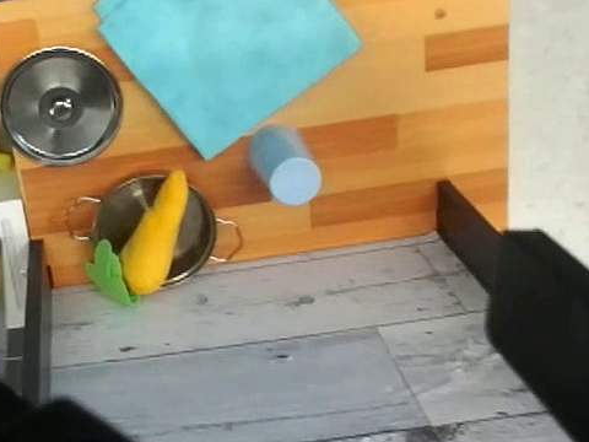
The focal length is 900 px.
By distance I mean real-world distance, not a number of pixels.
The segment joining the spot at pixel <550, 230> and the spot at pixel <130, 265> has a length of 920 millimeters.
The spot at pixel <222, 174> lies at roughly 726 millimeters from the camera.
The distance from the spot at pixel <211, 158> to the spot at pixel <563, 225> is 886 millimeters.
From the lens, the spot at pixel <130, 265> is about 696 millimeters away.
In the comparison between the spot at pixel <563, 225> and the spot at pixel <211, 158>, the closer to the camera is the spot at pixel <211, 158>.
